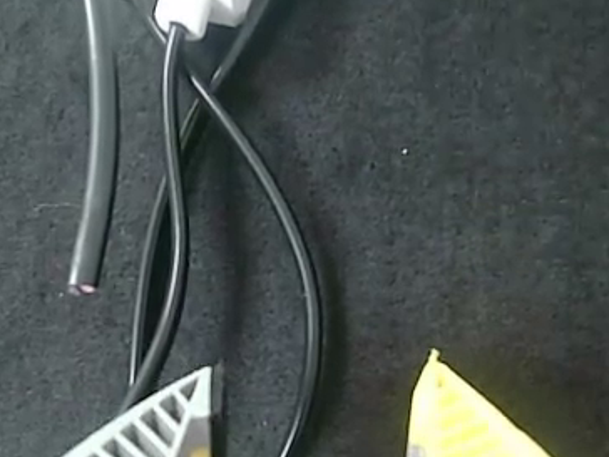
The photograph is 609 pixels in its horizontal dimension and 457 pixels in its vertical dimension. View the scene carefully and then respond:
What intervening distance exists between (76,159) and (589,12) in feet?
0.35

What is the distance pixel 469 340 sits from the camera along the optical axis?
14.0 centimetres

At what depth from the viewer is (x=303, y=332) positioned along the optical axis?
14.6cm

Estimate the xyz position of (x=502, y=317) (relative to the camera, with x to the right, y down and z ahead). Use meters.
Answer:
(0.036, 0.016, 0.139)

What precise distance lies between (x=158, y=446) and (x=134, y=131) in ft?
0.27

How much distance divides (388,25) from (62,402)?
0.333ft

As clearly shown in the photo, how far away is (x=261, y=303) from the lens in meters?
0.15

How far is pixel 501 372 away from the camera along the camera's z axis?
13.7 cm

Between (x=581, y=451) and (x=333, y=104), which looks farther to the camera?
(x=333, y=104)

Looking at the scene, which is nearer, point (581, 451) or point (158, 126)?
point (581, 451)

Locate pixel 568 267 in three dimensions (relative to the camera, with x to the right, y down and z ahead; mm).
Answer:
(47, 7, 139)

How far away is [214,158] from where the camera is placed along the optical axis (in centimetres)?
15.8

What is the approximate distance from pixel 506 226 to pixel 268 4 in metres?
0.07

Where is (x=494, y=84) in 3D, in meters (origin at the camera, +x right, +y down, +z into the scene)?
(0.036, -0.027, 0.149)

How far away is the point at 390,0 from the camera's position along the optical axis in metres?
0.16

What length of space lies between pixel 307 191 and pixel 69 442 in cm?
7.1

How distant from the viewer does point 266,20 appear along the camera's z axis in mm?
162

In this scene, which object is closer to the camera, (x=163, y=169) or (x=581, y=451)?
(x=581, y=451)

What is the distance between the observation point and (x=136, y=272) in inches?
6.17

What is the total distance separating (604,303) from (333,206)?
0.169 feet

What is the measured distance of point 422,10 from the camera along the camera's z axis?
0.15 metres
